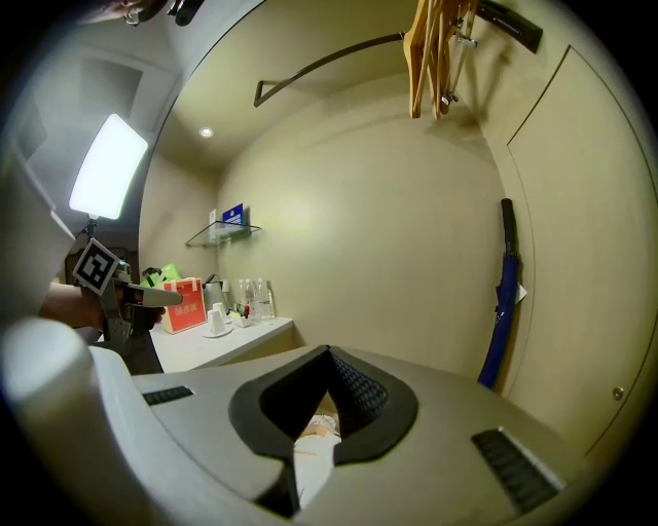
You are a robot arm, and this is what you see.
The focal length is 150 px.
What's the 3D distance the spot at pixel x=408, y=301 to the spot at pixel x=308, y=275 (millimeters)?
Roughly 415 mm.
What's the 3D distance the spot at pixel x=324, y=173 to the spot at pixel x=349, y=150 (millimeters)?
Roughly 143 mm.
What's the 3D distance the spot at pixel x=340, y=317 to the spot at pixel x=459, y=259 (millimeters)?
Roughly 485 mm.
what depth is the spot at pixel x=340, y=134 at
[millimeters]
Maybe 576 mm.
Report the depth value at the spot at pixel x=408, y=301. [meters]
Looks like 0.501 m.
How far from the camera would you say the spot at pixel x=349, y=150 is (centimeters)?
The spot at pixel x=349, y=150 sits about 56.7 cm away.
